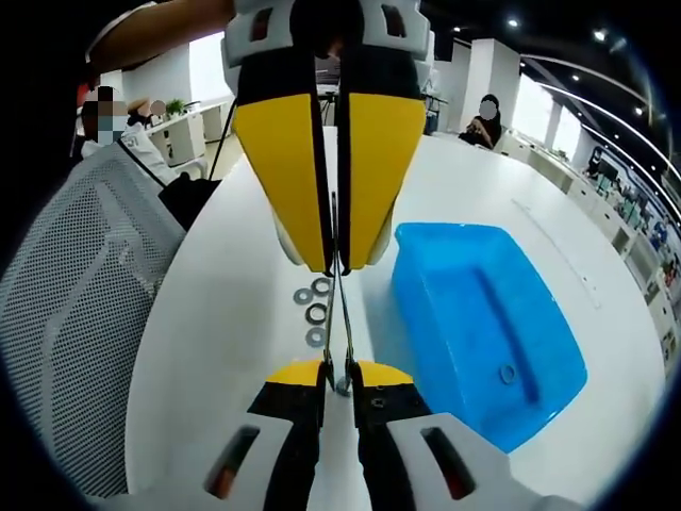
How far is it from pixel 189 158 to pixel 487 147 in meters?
3.886

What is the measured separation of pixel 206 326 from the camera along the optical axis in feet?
0.489

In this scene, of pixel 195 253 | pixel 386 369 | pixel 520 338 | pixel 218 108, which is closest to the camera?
pixel 386 369

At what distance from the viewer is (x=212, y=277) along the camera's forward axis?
184 millimetres

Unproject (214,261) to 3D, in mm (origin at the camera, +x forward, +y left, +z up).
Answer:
(198, 128, -1)

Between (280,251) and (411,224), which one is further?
(280,251)

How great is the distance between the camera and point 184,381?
4.46 inches

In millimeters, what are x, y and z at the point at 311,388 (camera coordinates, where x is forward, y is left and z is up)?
(77, 12, -50)

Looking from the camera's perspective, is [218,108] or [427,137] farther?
[218,108]

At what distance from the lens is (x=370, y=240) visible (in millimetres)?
56

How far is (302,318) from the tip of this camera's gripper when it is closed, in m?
0.054

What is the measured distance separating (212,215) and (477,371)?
0.329m

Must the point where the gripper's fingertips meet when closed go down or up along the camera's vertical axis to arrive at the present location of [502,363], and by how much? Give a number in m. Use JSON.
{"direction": "down", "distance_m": 0.021}

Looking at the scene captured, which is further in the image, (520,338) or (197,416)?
(520,338)

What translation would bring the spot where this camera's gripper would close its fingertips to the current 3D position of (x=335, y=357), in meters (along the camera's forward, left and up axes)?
(0.018, 0.009, -0.004)

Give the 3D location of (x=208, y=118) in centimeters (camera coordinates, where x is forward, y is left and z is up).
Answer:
(284.7, 237.4, 249.1)

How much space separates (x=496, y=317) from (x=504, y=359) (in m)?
0.042

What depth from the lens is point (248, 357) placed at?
0.449ft

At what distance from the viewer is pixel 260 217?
254 mm

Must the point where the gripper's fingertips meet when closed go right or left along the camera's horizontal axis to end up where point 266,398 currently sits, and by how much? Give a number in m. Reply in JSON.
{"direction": "left", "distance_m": 0.032}

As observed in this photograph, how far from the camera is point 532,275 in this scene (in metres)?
0.141

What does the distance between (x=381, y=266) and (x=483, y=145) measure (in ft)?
7.943

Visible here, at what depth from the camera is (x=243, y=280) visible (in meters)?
0.185

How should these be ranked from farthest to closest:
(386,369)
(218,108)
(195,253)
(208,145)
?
(208,145)
(218,108)
(195,253)
(386,369)

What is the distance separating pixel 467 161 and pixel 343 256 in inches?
25.16

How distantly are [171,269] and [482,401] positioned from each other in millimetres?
300

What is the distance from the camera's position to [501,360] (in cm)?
13.6
